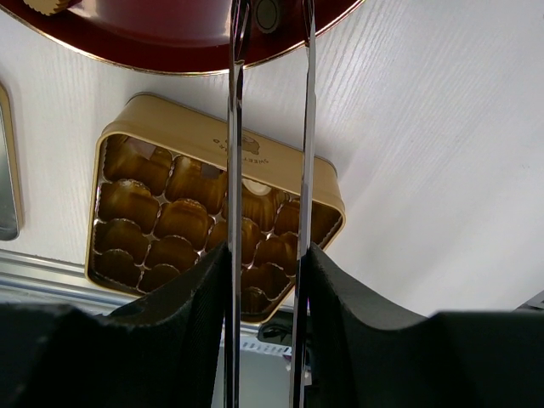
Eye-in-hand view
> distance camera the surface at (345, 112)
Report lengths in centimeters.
It's about 25.3 cm away.
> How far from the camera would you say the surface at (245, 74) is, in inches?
Estimated at 9.2 in.
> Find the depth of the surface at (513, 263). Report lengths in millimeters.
It's about 369 mm away.
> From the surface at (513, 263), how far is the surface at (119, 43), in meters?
~0.435 m
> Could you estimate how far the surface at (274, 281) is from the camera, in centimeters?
The camera is 32.4 cm from the surface at (274, 281).
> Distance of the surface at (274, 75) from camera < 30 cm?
yes
